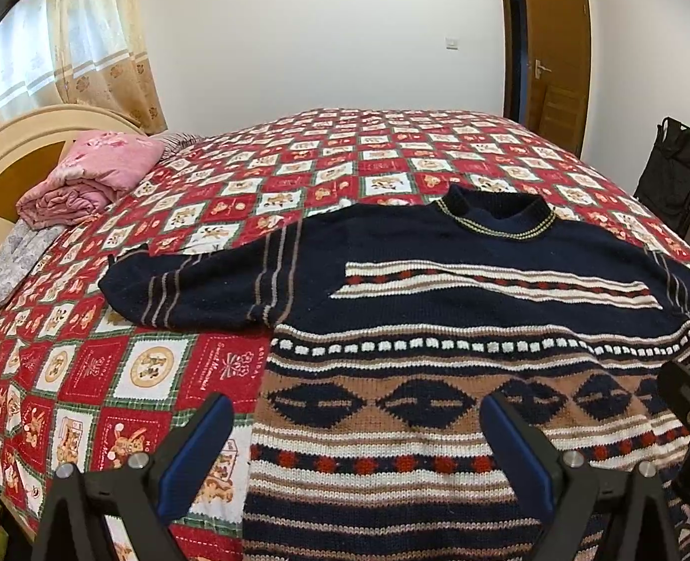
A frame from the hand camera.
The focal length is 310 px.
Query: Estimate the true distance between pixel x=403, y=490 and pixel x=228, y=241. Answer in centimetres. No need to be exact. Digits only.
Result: 39
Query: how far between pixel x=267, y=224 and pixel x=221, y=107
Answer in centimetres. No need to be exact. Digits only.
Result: 185
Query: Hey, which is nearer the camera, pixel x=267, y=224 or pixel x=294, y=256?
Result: pixel x=294, y=256
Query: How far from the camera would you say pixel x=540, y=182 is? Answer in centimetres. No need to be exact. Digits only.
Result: 49
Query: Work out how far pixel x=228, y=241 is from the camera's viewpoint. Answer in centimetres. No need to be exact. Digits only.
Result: 42
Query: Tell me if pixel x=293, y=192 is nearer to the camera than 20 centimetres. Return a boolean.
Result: False
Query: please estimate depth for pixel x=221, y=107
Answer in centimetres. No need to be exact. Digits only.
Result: 173
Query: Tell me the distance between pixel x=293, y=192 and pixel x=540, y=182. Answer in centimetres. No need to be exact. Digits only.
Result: 48
